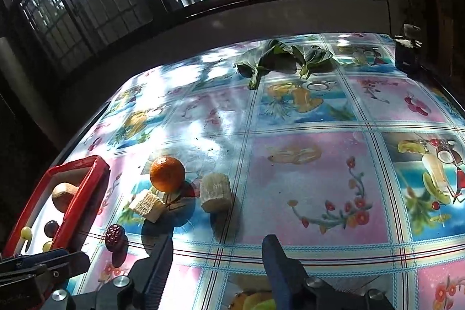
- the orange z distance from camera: 21.0 cm
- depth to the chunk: 17.9 cm
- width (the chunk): 2.6 cm
